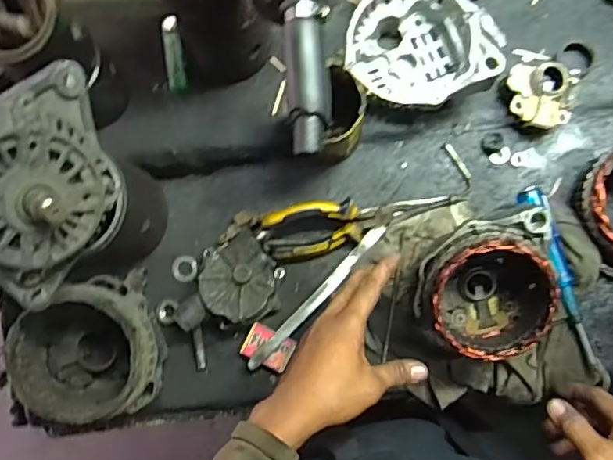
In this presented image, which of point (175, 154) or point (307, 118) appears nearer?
point (307, 118)

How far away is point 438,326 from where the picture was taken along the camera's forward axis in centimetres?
48.6

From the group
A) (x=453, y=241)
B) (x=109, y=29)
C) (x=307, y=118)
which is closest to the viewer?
(x=307, y=118)

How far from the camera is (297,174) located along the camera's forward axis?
2.012ft

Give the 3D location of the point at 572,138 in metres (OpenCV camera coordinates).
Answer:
(0.295, -0.098, 0.608)

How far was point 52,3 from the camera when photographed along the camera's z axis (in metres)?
0.475

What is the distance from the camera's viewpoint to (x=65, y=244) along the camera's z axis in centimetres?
46.1

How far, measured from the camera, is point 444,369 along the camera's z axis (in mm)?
559

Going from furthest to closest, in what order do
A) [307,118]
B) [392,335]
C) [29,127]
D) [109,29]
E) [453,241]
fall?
[109,29] > [392,335] > [453,241] > [29,127] > [307,118]

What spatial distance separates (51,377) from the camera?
56.4 centimetres

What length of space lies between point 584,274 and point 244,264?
0.346m

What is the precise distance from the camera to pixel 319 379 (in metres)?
0.428

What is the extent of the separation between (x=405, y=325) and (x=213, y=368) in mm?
222

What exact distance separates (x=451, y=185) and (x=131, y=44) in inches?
15.52

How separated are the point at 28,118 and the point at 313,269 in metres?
0.313

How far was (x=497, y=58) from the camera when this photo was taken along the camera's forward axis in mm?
534

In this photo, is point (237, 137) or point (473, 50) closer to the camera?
point (473, 50)

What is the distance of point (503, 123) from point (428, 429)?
0.346m

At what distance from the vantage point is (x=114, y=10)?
2.136ft

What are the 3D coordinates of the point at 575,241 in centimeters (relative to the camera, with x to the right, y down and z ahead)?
(27.3, 1.4, 54.6)

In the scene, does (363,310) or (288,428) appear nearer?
(288,428)

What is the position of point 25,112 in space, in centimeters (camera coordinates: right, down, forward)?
(-20.7, -8.4, 41.9)

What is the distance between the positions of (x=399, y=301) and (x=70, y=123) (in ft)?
1.182
